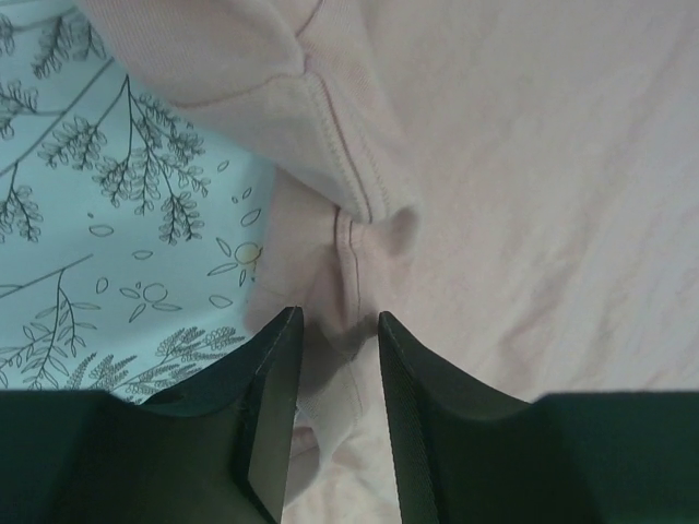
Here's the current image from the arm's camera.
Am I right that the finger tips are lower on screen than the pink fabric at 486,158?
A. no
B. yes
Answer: B.
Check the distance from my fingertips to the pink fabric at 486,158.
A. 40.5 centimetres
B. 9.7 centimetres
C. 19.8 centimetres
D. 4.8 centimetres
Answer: B.
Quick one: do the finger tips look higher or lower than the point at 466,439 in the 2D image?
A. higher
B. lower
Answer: A.
